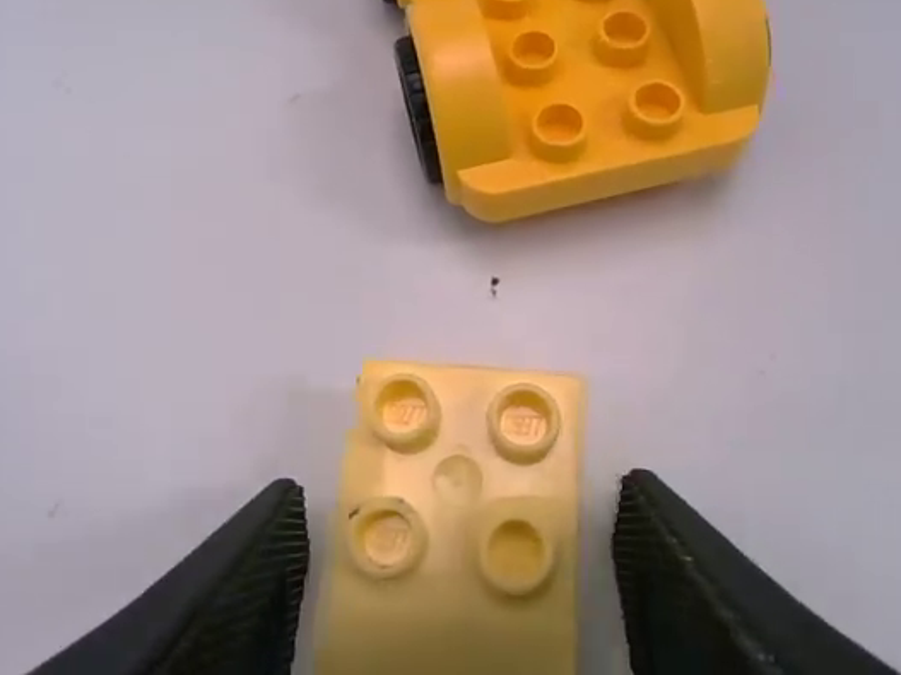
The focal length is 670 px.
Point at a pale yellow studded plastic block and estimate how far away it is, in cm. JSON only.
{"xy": [450, 580], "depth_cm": 8.3}
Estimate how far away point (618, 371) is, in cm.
11.3
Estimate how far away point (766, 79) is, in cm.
10.8
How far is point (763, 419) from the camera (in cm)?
10.8
